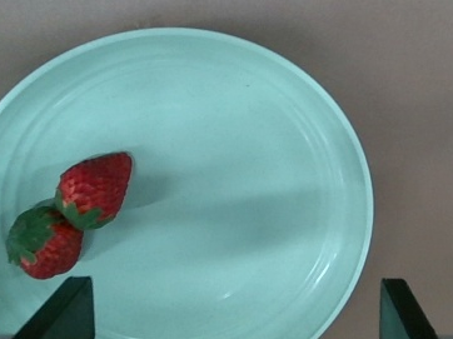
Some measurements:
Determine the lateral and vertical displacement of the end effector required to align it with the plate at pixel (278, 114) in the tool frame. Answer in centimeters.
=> Right by 1.5 centimetres, up by 5.0 centimetres
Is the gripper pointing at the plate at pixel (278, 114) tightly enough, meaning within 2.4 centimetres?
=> No
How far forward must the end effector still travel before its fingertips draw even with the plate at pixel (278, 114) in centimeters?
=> Roughly 8.7 centimetres
